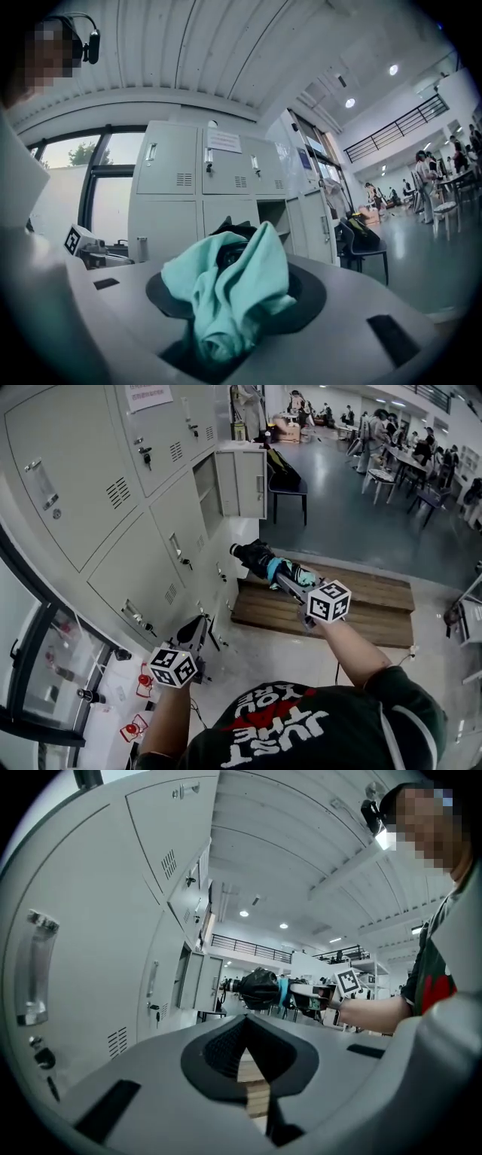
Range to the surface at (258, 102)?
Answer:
146.8 cm
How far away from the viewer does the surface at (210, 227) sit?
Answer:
49.0 cm
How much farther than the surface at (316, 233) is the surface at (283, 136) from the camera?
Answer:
130.0 cm
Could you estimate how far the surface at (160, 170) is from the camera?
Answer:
46.4 cm
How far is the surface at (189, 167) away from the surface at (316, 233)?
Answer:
77.1 cm
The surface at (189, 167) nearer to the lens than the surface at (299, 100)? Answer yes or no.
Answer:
yes
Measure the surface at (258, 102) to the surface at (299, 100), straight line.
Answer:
310.8 cm
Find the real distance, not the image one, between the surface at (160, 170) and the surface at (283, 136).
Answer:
200.9 cm
